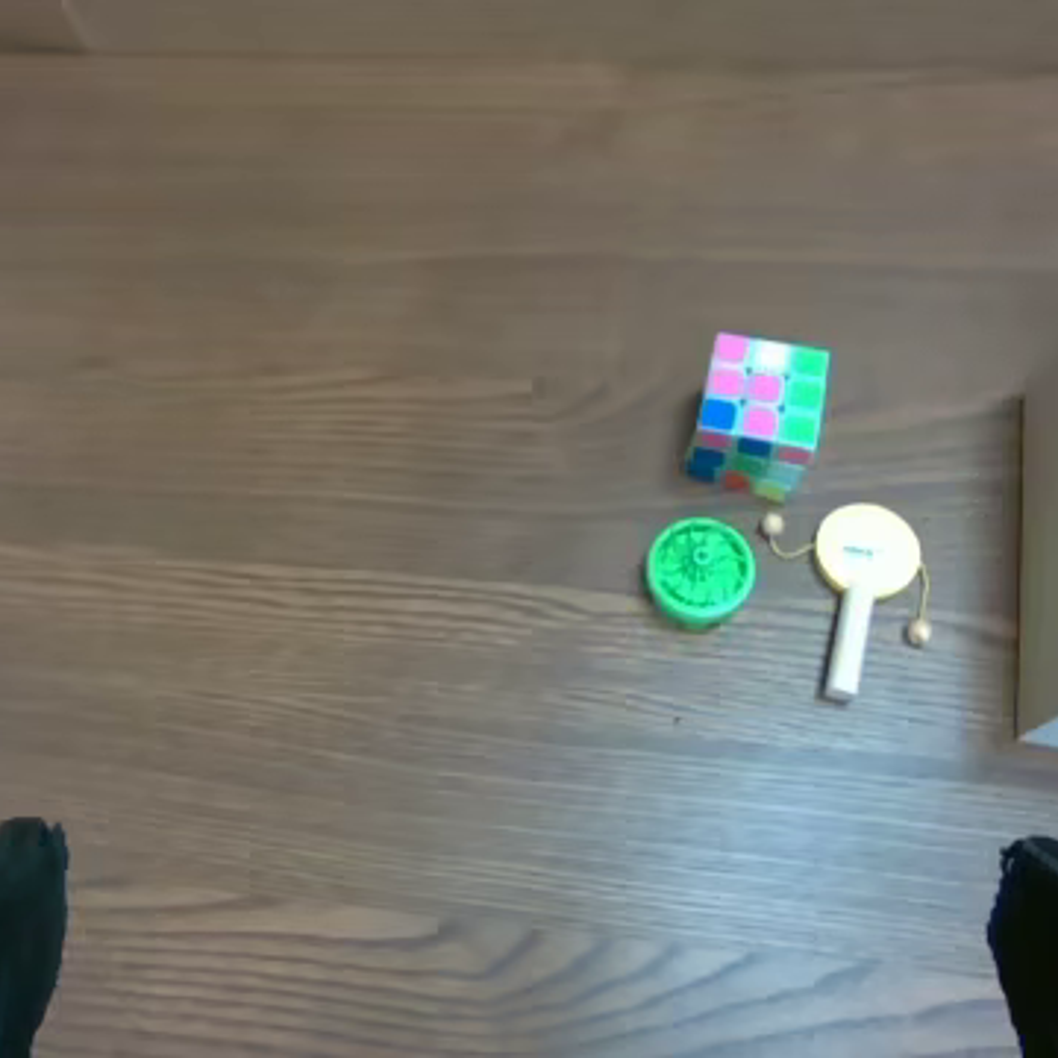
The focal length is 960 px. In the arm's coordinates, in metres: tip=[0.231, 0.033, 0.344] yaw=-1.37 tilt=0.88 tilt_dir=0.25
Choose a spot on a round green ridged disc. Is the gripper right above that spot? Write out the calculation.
Round green ridged disc: pixel (697, 571)
Where the gripper would land: (578, 945)
Gap right in the picture: about 0.058 m
Gap up in the picture: about 0.167 m
Picture right, in the arm's axes = (cos(yaw), sin(yaw)) = (cos(-1.37), sin(-1.37)) = (0.199, -0.980)
Picture up, in the arm's axes = (-sin(yaw), cos(yaw)) = (0.980, 0.199)
Move = gap right * picture right + gap up * picture up = 0.058 * (0.199, -0.980) + 0.167 * (0.980, 0.199) = (0.175, -0.024) m
Target = tip + move = (0.231, 0.033) + (0.175, -0.024) = (0.406, 0.009) m
Distance to move = sqrt(0.175^2 + (-0.024)^2) = 0.177 m
Lined up (within 0.02 m)? 0.177 >= 0.02, so no
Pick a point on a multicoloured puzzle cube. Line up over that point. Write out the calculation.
Multicoloured puzzle cube: pixel (762, 395)
Where the gripper would land: (578, 945)
Gap right in the picture: about 0.090 m
Gap up in the picture: about 0.243 m
Picture right, in the arm's axes = (cos(yaw), sin(yaw)) = (cos(-1.37), sin(-1.37)) = (0.199, -0.980)
Picture up, in the arm's axes = (-sin(yaw), cos(yaw)) = (0.980, 0.199)
Move = gap right * picture right + gap up * picture up = 0.090 * (0.199, -0.980) + 0.243 * (0.980, 0.199) = (0.256, -0.040) m
Target = tip + move = (0.231, 0.033) + (0.256, -0.040) = (0.487, -0.007) m
Distance to move = sqrt(0.256^2 + (-0.040)^2) = 0.259 m
Lined up already (within 0.02 m)? 0.259 >= 0.02, so no
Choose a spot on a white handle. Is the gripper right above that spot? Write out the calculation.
White handle: pixel (856, 606)
Where the gripper would land: (578, 945)
Gap right in the picture: about 0.135 m
Gap up in the picture: about 0.151 m
Picture right, in the arm's axes = (cos(yaw), sin(yaw)) = (cos(-1.37), sin(-1.37)) = (0.199, -0.980)
Picture up, in the arm's axes = (-sin(yaw), cos(yaw)) = (0.980, 0.199)
Move = gap right * picture right + gap up * picture up = 0.135 * (0.199, -0.980) + 0.151 * (0.980, 0.199) = (0.175, -0.102) m
Target = tip + move = (0.231, 0.033) + (0.175, -0.102) = (0.406, -0.069) m
Distance to move = sqrt(0.175^2 + (-0.102)^2) = 0.203 m
Lined up (within 0.02 m)? 0.203 >= 0.02, so no
